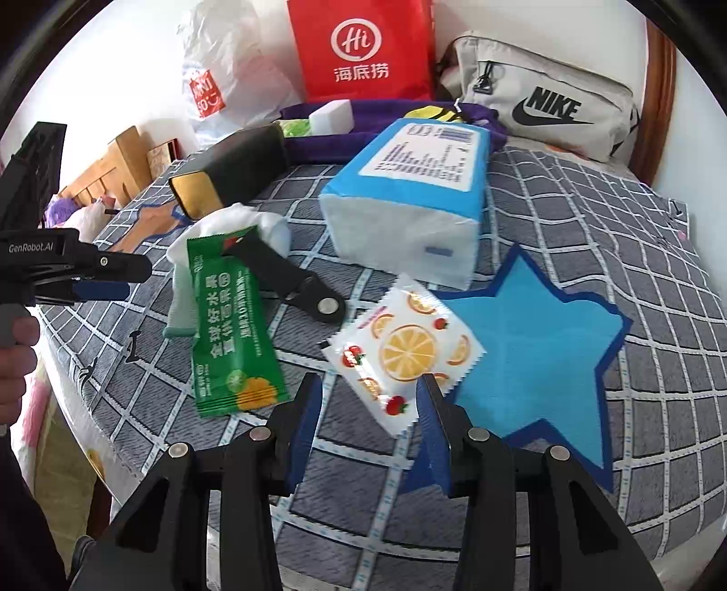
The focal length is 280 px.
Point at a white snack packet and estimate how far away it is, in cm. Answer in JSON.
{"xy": [410, 335], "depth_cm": 14.2}
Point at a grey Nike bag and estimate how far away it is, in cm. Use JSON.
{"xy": [544, 99], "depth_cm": 27.2}
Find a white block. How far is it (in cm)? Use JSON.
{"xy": [334, 117], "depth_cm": 30.0}
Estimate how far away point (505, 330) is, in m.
0.140
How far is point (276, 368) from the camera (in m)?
0.141
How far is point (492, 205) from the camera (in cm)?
21.1
